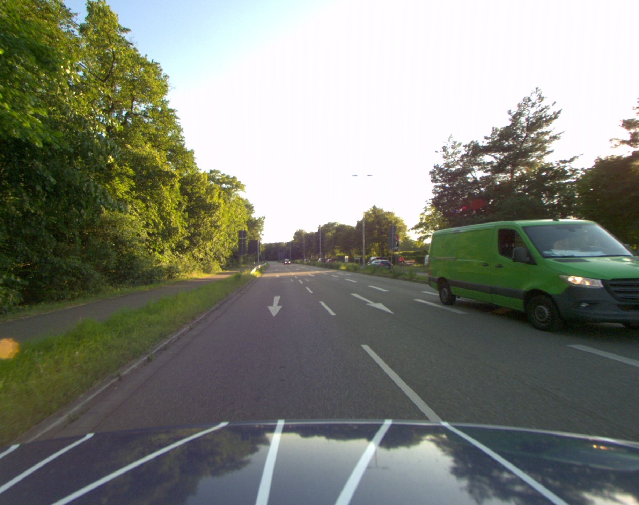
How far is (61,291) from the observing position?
32.7ft

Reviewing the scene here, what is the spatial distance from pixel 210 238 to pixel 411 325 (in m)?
22.4

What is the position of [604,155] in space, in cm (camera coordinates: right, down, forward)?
(3046, -1045, 3902)

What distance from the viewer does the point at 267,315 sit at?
9.41 meters

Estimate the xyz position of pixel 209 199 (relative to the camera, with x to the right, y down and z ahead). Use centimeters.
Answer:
(-965, -451, 2655)

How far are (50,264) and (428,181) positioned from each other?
2948 cm

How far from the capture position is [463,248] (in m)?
9.36

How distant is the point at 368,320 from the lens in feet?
28.2

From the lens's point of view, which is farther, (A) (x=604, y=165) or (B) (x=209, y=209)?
(A) (x=604, y=165)

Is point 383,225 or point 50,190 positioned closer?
point 50,190

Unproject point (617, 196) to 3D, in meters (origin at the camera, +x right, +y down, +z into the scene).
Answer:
(30.67, -5.82, 37.70)

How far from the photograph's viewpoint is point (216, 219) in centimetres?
2860

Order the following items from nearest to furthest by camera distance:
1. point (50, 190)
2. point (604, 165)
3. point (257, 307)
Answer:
point (50, 190), point (257, 307), point (604, 165)

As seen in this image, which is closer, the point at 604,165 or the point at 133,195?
the point at 133,195

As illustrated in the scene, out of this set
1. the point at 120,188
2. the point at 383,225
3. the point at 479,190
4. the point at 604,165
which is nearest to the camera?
the point at 120,188

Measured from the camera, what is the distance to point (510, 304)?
294 inches

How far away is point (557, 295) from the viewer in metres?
6.68

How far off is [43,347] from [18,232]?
6.90 meters

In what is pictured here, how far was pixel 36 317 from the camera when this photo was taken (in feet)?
25.3

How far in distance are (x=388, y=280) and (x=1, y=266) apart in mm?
19599

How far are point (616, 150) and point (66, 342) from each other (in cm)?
5105

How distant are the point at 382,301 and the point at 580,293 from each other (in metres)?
6.10

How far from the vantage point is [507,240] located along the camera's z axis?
29.7 feet
